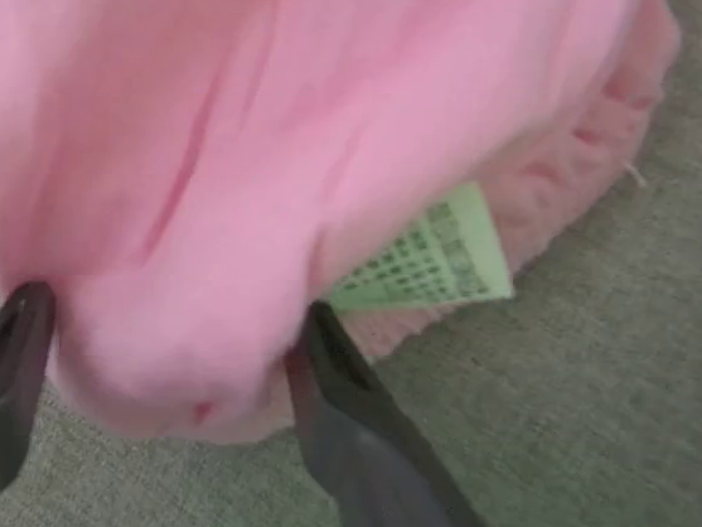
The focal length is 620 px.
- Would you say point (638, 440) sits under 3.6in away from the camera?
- no
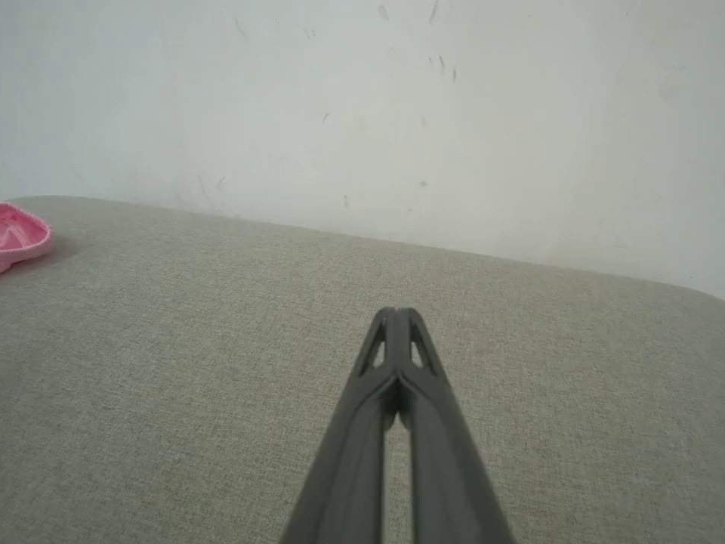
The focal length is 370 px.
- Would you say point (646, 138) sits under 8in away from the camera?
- no
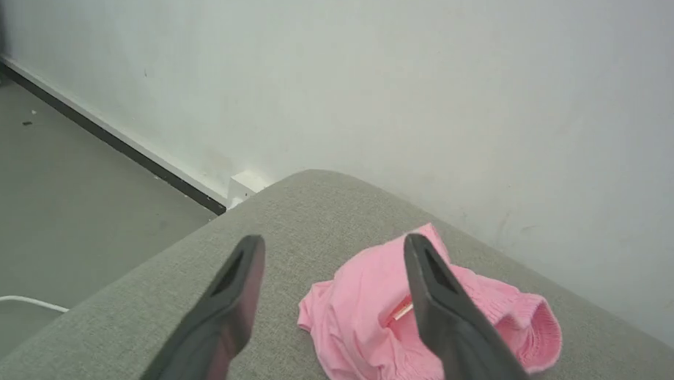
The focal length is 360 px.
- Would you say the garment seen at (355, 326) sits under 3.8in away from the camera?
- no
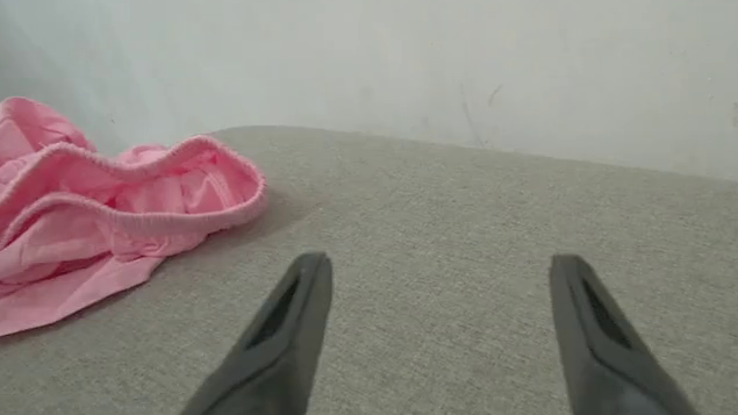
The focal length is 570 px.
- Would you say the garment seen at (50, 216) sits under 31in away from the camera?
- yes
